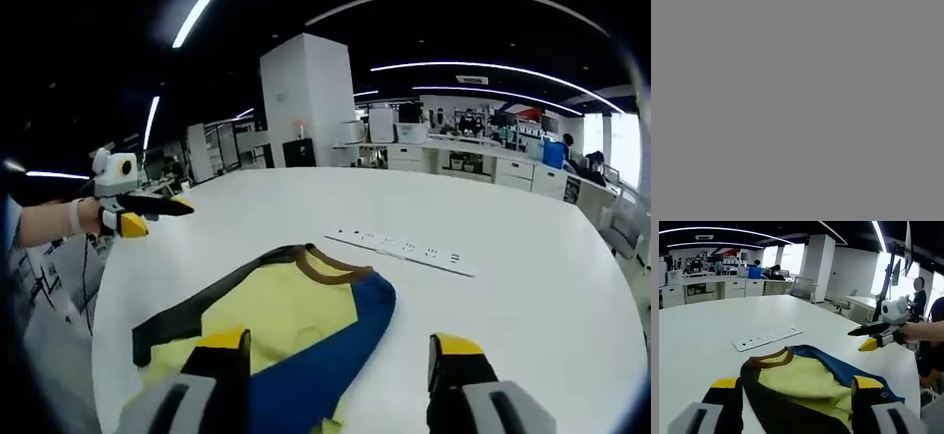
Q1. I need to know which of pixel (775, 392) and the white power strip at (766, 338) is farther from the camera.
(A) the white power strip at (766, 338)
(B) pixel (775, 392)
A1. (A)

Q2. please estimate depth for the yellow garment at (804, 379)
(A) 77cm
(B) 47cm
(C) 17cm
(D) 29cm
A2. (D)

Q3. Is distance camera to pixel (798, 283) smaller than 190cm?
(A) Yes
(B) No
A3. (B)

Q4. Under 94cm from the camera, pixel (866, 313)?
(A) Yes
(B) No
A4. (B)

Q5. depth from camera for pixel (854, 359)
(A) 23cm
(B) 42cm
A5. (B)

